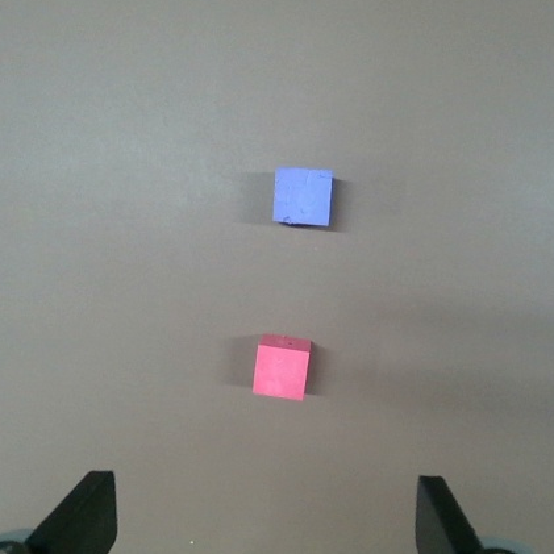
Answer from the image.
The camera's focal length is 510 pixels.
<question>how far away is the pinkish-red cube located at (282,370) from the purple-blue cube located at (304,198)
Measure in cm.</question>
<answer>19.6 cm.</answer>
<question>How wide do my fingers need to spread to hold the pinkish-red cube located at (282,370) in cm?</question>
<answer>5.9 cm.</answer>
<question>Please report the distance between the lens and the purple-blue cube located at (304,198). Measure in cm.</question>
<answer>55.4 cm.</answer>
